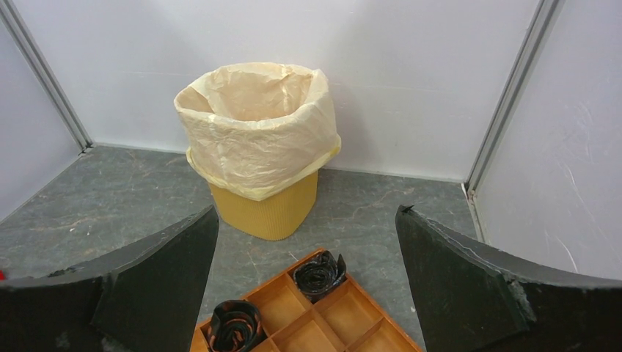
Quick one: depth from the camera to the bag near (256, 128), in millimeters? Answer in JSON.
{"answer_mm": 481}
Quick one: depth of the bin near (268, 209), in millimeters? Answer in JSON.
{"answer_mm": 623}
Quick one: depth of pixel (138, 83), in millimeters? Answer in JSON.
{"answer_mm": 859}
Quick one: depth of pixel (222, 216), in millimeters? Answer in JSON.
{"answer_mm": 731}
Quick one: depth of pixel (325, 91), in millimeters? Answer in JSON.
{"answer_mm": 572}
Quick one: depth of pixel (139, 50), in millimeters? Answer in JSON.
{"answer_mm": 798}
